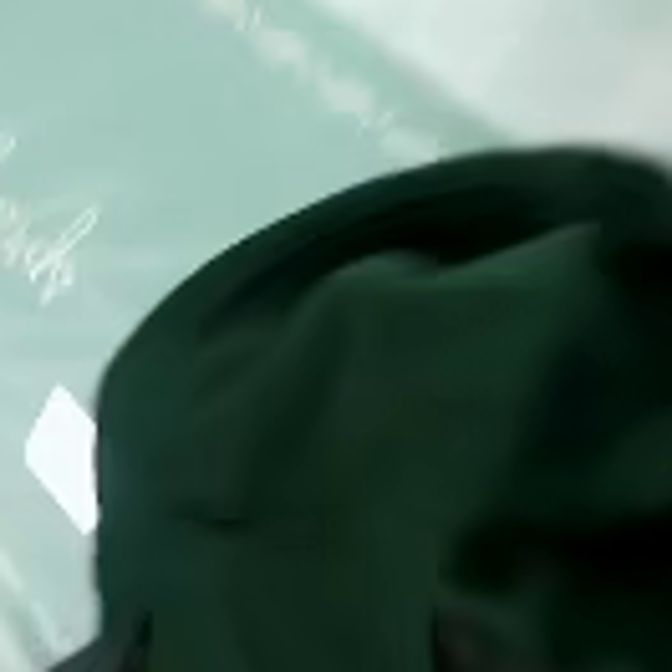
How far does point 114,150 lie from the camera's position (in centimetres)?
45.8

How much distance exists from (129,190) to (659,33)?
212mm

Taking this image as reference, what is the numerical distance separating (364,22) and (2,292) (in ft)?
0.677

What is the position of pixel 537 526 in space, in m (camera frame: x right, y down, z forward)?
(0.049, 0.047, 0.287)

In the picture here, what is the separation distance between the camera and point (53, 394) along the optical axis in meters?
0.474

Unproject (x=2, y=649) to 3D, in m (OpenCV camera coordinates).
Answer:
(-0.143, 0.134, 0.485)

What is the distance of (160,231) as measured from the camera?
0.439m

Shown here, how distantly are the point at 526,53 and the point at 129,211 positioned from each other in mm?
174

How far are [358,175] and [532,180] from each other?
3.05 inches

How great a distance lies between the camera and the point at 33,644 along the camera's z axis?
0.473 meters

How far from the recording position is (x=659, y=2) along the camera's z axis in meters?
0.322

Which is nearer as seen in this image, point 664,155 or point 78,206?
point 664,155

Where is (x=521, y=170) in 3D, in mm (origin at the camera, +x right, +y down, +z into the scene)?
(50, -44, 321)

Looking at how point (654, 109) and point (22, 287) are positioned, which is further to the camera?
point (22, 287)

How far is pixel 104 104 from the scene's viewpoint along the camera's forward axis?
0.463m

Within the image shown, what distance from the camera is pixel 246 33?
1.370 ft

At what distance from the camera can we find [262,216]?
1.334ft

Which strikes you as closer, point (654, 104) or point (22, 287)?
point (654, 104)

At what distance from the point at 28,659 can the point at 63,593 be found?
0.124 ft

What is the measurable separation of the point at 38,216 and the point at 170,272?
0.086 meters

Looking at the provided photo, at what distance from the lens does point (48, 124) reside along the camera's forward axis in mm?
484
